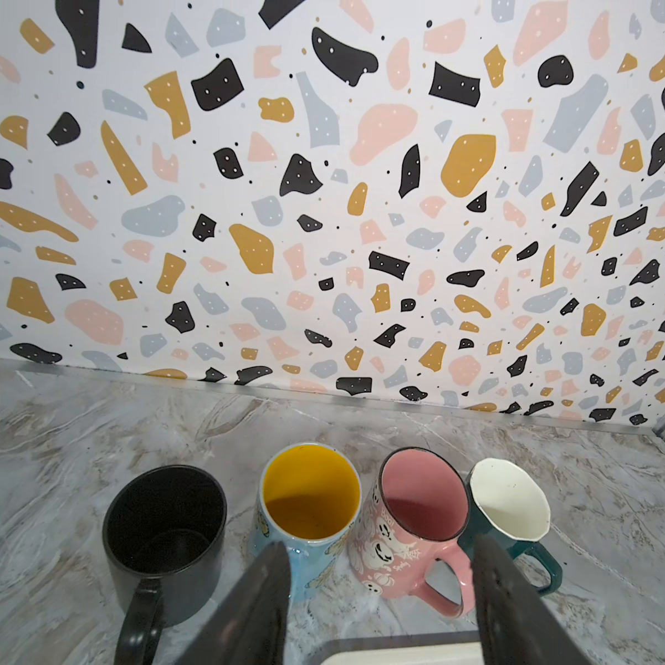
Prompt: From the viewpoint of the camera, is the pink mug at (413, 513) to the right or left of the black mug at (165, 518)?
Response: right

Prompt: From the viewpoint of the camera, is the black mug at (165, 518) to the right or left of the teal mug at (506, 497)?
Response: left

